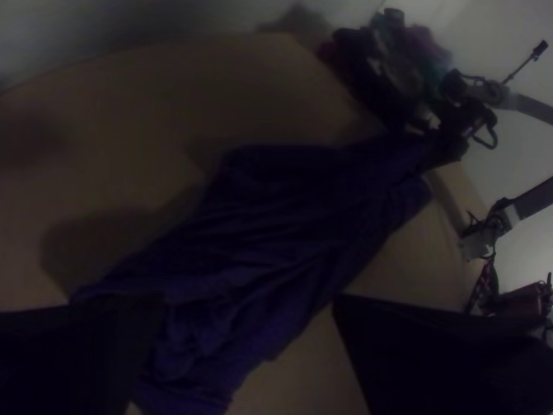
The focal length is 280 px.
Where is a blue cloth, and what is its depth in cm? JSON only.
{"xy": [305, 206], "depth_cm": 36.1}
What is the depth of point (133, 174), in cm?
32.4
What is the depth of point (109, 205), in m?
0.298
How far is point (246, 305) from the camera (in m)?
0.262
